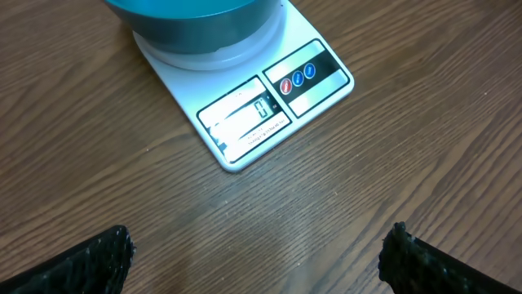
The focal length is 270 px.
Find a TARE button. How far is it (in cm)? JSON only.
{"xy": [308, 68], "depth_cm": 25.3}
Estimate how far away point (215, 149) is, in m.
0.228
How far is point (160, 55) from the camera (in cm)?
23.3
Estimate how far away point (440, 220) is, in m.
0.235
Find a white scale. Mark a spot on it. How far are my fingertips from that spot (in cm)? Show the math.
Where the fingertips would meet: at (259, 241), depth ≈ 9.5 cm
White scale: at (253, 89), depth ≈ 24.2 cm
Forward = object depth − fingertip depth = 24.2 − 9.5 = 14.7 cm
Right of the fingertips ≈ -0.7 cm
Down from the fingertips ≈ -8.7 cm
Total distance = √(forward² + right² + down²) = √(14.7² + (-0.7)² + (-8.7)²) = 17.1 cm
